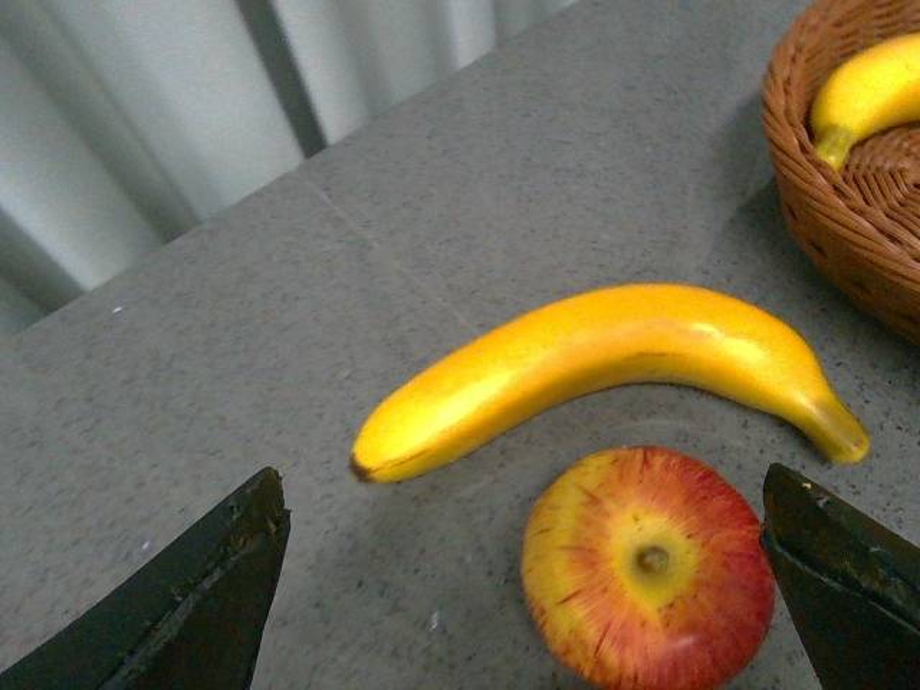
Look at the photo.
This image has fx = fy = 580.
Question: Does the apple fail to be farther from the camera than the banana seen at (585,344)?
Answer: Yes

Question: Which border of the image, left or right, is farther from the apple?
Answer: Left

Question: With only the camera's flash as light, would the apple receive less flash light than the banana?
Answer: No

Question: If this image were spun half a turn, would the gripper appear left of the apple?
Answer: No

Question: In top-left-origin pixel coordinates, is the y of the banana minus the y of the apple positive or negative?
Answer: Negative

